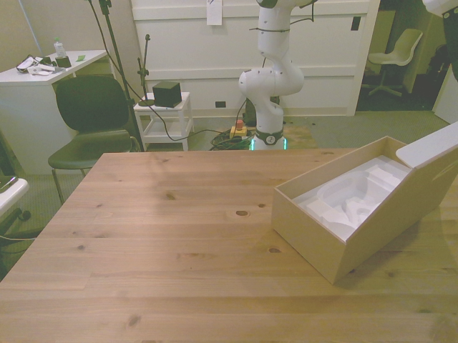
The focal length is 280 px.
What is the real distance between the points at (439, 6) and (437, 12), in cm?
1.6
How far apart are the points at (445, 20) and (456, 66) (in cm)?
6.8
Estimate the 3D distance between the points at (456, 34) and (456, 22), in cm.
1.6
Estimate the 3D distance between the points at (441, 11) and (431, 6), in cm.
2.1
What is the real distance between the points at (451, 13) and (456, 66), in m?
0.074
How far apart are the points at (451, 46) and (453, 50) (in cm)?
0.6
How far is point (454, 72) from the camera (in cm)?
40.7
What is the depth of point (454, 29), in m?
0.397
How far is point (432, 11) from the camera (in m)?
0.397
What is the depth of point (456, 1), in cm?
37.5
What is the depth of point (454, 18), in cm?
39.2
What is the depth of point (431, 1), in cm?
38.5
